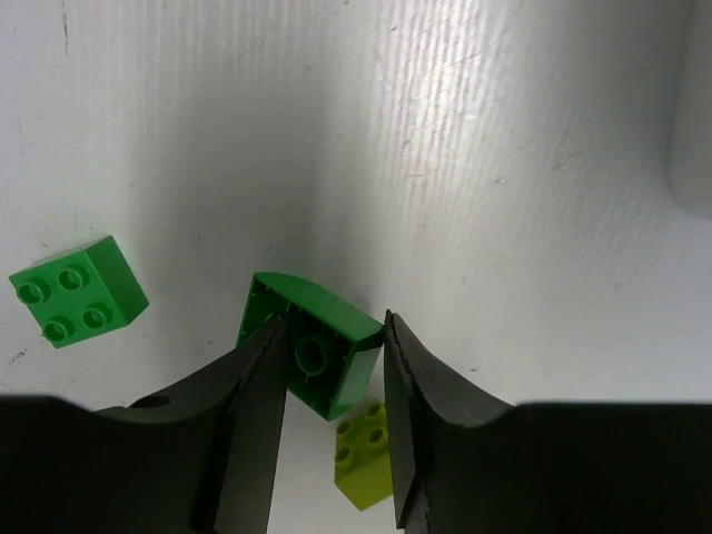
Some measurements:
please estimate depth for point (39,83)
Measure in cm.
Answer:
14.8cm, roughly.
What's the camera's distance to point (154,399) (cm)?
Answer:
Somewhere near 7.5cm.
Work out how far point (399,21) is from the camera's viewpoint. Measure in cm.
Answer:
Roughly 14.3cm from the viewpoint.
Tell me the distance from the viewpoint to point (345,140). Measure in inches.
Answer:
Somewhere near 6.2in.
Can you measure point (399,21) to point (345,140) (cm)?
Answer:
Approximately 4.2cm.
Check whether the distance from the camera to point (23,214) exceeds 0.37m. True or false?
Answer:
false
